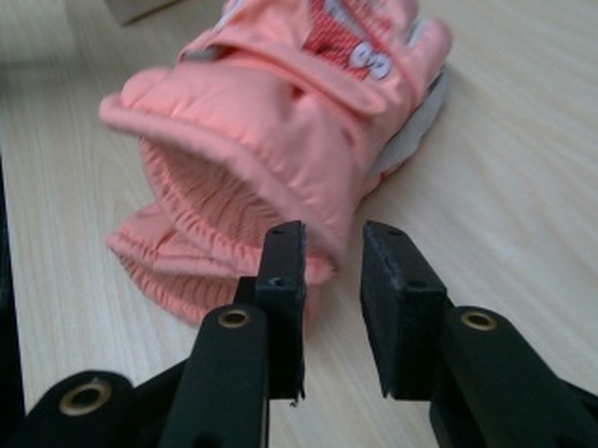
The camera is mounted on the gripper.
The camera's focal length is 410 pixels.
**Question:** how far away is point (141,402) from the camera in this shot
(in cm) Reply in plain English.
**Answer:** From where the picture was taken, point (141,402) is about 6.3 centimetres away.

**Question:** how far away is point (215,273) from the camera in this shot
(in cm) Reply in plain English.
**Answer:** From where the picture was taken, point (215,273) is about 16.3 centimetres away.

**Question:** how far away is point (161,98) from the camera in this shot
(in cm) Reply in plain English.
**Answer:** From where the picture was taken, point (161,98) is about 14.5 centimetres away.

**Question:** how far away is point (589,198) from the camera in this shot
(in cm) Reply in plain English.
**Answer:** From where the picture was taken, point (589,198) is about 19.8 centimetres away.

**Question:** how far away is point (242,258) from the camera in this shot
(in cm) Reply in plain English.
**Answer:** From where the picture was taken, point (242,258) is about 15.3 centimetres away.

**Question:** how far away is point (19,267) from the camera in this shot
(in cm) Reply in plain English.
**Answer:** From where the picture was taken, point (19,267) is about 22.9 centimetres away.

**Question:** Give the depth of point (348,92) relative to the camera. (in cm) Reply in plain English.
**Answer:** The distance between the lens and point (348,92) is 16.7 centimetres.

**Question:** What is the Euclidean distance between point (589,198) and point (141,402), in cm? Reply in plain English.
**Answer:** Point (141,402) lies at a distance from point (589,198) of about 21.8 centimetres.

